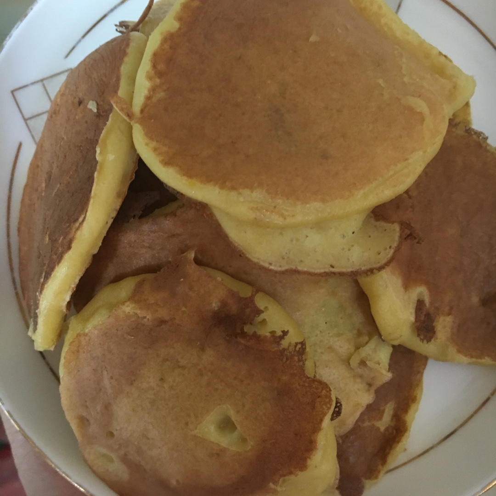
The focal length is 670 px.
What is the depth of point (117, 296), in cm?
22.5
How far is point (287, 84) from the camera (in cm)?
20.4
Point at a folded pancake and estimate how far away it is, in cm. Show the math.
Location: (75, 181)
Opposite edges: (36, 347), (117, 37)
Span in pixels = √((117 − 36)² + (347 − 37)²) = 320 px
Physical span ≈ 10.8 cm
Depth = focal length × physical span / span in pixels = 670 × 10.8 / 320 = 22.6 cm
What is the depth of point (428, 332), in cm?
23.5
